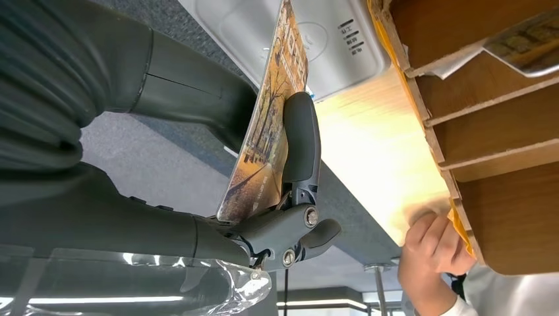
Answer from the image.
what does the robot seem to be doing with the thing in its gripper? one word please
holding
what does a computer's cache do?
it keeps often-used data close at hand so the computer can get to it faster.
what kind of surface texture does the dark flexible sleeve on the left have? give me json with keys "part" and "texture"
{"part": "dark flexible sleeve", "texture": "ribbed"}
Compare the depth of the spot at (310, 39) and the point at (414, 237); which is closer to the camera?
the spot at (310, 39)
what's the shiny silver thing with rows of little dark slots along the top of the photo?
it looks like a metal tray or sink basin with slots in it.
